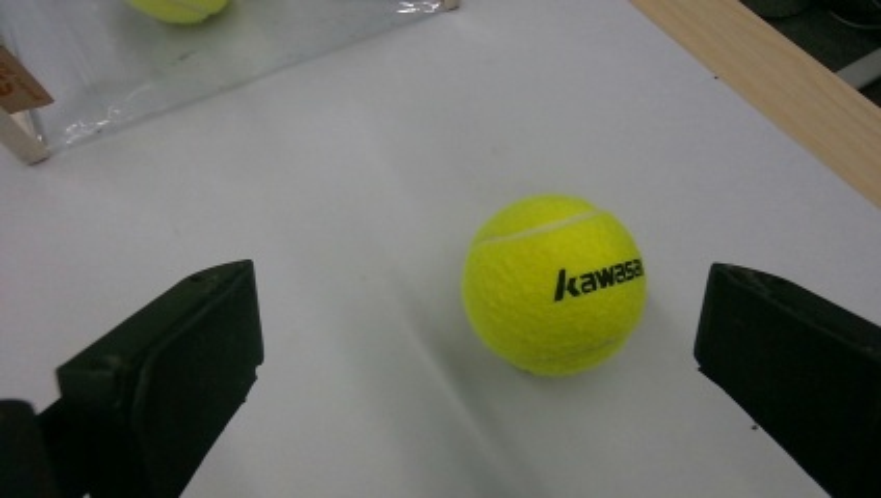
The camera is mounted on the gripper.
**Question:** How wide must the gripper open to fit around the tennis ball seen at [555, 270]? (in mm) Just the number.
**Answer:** 61

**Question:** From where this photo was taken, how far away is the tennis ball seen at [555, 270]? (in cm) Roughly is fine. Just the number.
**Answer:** 14

